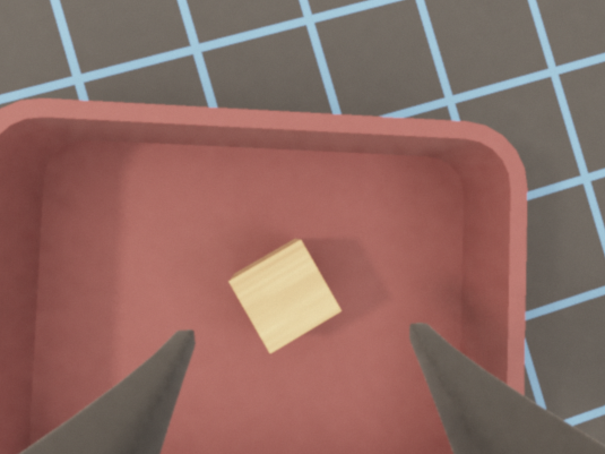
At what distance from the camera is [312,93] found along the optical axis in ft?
0.706

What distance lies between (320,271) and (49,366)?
0.417ft

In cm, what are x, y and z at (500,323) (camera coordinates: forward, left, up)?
(18.1, -7.8, -3.8)

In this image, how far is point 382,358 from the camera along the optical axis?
21.4 cm

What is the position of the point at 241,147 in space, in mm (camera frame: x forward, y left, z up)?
(209, 28, 37)

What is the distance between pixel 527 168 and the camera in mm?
223

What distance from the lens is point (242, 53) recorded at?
21.3 cm

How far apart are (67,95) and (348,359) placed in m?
0.177

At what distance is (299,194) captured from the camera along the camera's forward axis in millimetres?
211

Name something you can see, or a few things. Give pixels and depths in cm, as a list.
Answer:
- tray (161,251): 20.6 cm
- cube (284,294): 17.8 cm

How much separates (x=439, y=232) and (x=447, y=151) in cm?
4.0

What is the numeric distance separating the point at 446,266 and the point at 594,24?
0.475ft

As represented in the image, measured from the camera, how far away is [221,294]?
208mm

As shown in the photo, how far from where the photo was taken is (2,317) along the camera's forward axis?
0.176 metres

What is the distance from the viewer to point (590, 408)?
225 millimetres
